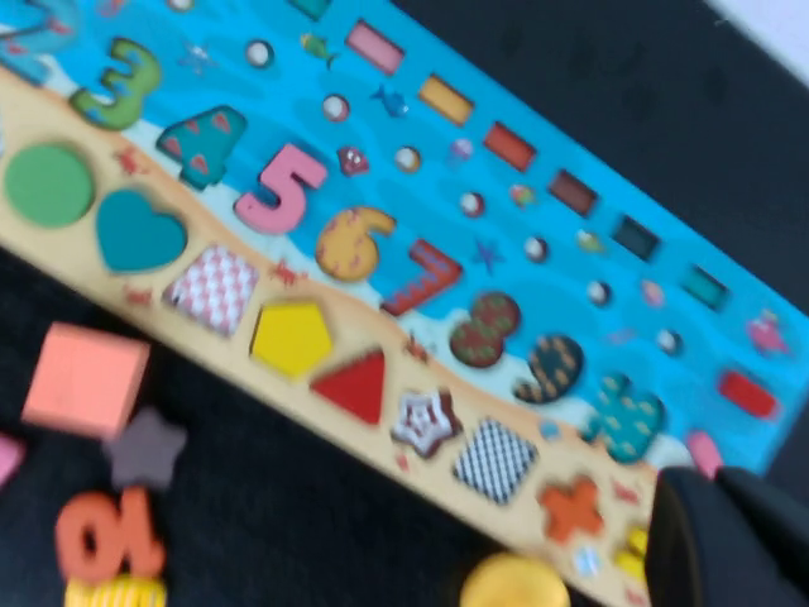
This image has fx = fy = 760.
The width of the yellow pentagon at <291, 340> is 36 mm.
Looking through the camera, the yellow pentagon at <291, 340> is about 357 mm away.
